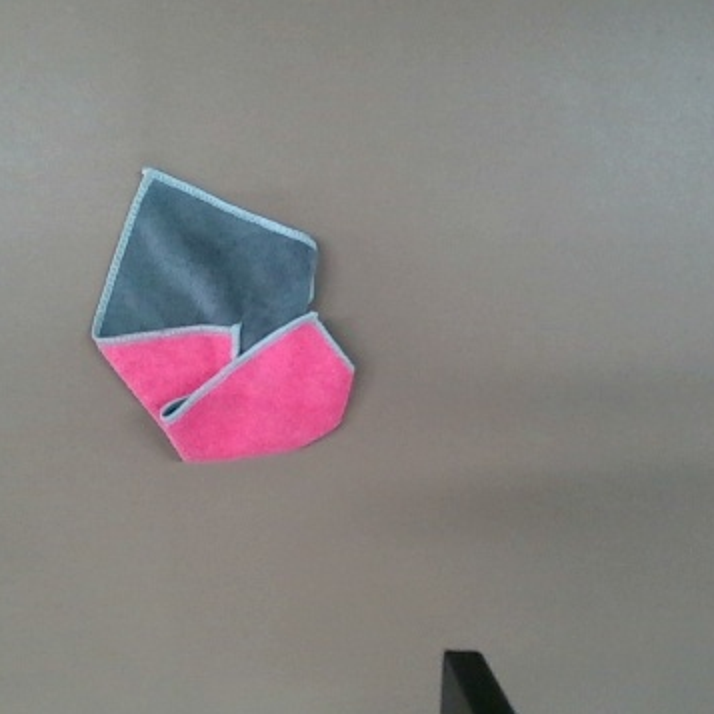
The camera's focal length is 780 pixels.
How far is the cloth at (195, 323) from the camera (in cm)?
55.5
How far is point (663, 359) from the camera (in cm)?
56.3
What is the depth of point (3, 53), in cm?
52.5
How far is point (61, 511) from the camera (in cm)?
58.4
